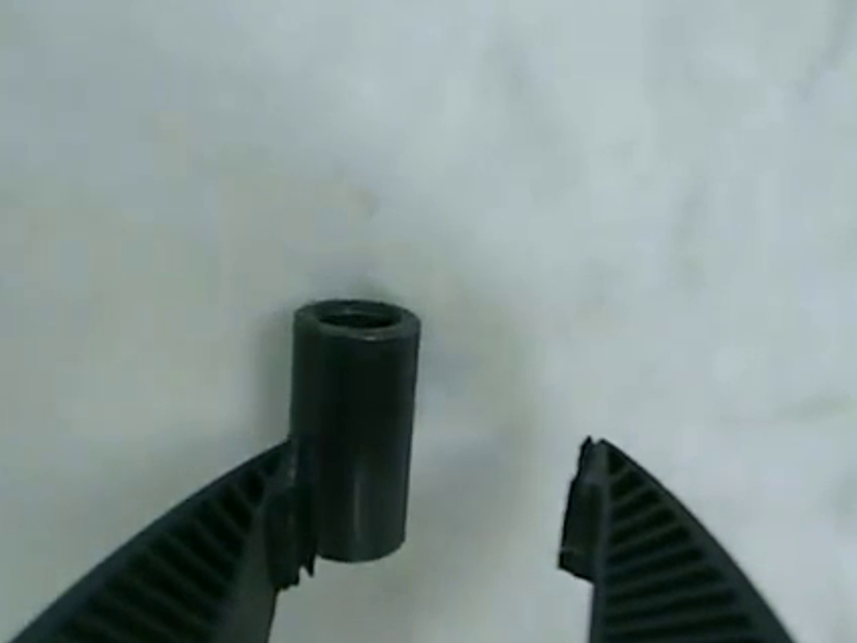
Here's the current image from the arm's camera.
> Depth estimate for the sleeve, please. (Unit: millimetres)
126 millimeters.
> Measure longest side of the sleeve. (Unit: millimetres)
39 millimeters.
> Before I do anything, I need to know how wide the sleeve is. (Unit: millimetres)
18 millimeters.
